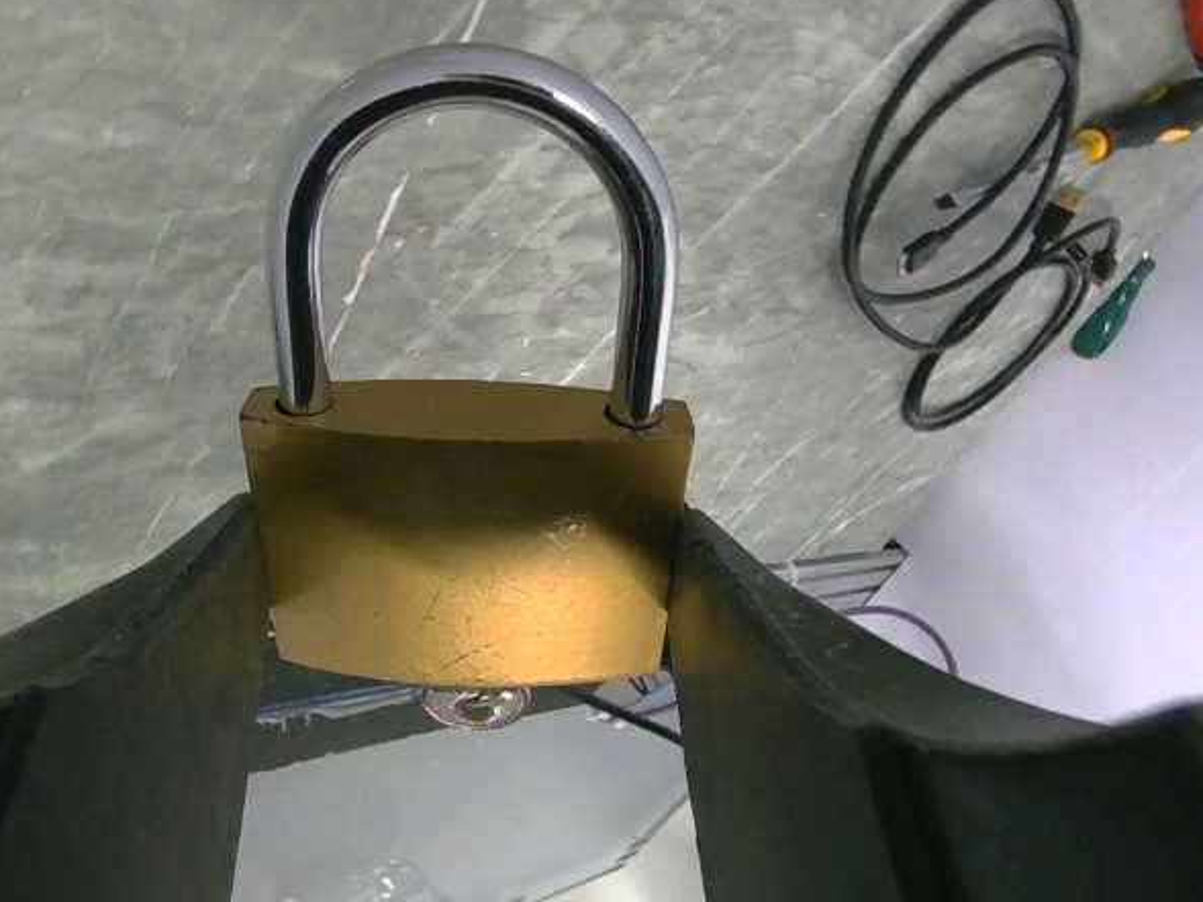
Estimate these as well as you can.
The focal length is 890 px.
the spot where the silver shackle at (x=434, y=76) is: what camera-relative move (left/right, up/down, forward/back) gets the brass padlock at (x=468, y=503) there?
Left 3mm, then up 52mm, then back 26mm
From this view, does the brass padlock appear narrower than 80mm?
Yep
